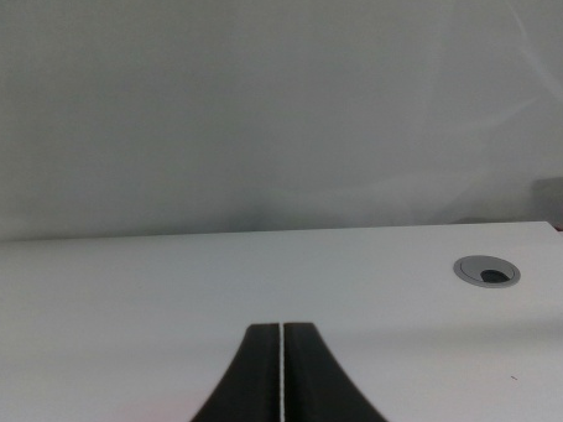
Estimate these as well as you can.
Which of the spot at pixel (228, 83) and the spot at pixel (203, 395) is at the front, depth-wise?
The spot at pixel (203, 395), I think.
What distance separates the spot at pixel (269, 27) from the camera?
Somewhere near 0.534 m.
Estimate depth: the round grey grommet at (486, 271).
The depth is 0.521 m.
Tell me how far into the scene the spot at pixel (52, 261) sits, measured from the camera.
About 0.547 m.
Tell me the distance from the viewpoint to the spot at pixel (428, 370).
Roughly 0.396 m from the viewpoint.
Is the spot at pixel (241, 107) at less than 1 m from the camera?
yes
